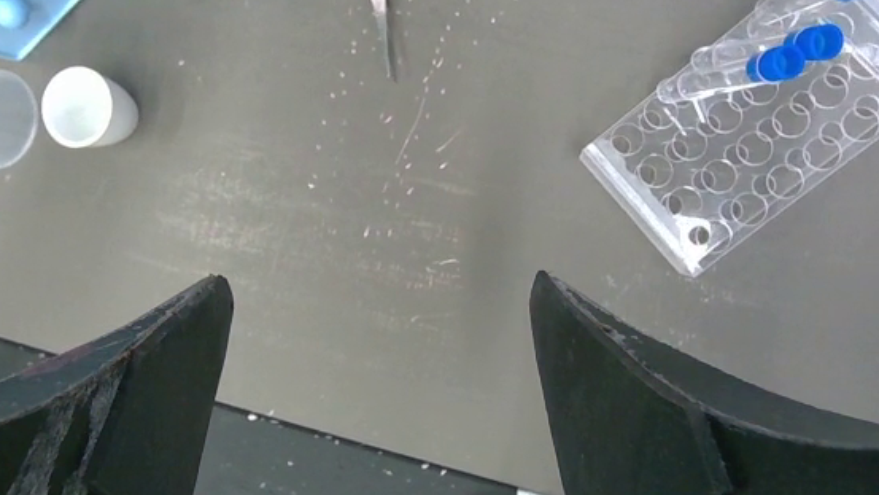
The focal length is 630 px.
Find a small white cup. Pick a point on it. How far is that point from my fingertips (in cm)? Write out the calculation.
Where the fingertips would meet: at (380, 289), depth ≈ 14.9 cm
Small white cup: at (89, 112), depth ≈ 36.9 cm
Ahead = object depth - fingertip depth = 36.9 - 14.9 = 22.0 cm
Right of the fingertips ≈ -17.9 cm
Down from the fingertips ≈ -7.5 cm
Straight-line distance = √(ahead² + right² + down²) = √(22.0² + (-17.9)² + (-7.5)²) = 29.3 cm
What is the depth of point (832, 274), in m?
0.294
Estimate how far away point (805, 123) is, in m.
0.293
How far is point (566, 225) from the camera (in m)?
0.322
